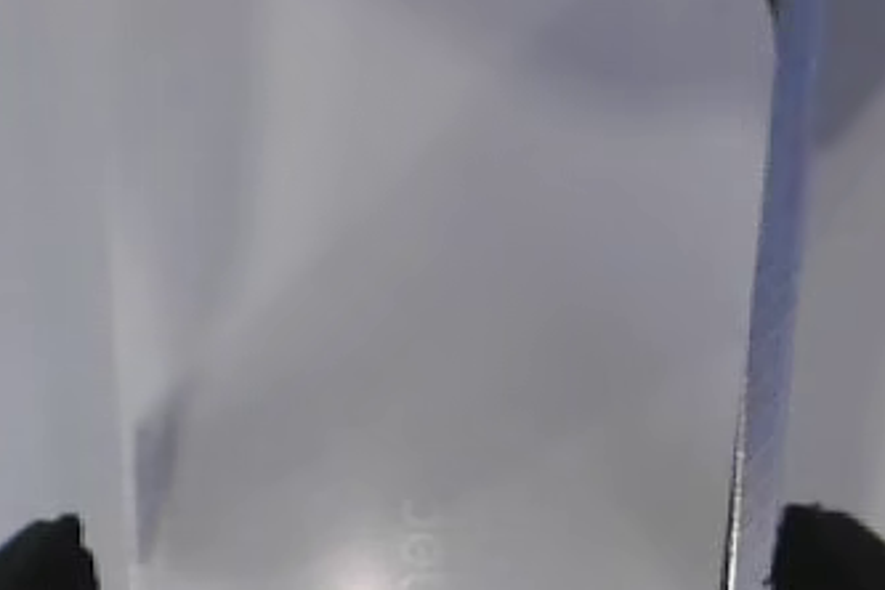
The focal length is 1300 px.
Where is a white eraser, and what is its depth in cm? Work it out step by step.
Location: (434, 402)
Opposite edges: (127, 425), (733, 441)
Size in pixels = √((733 - 127)² + (441 - 425)²) = 606 px
Real size ≈ 6.0 cm
Depth = focal length × real size / size in pixels = 1300 × 6.0 / 606 = 12.9 cm
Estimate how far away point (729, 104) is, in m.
0.120
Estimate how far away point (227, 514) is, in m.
0.133
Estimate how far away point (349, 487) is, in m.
0.132
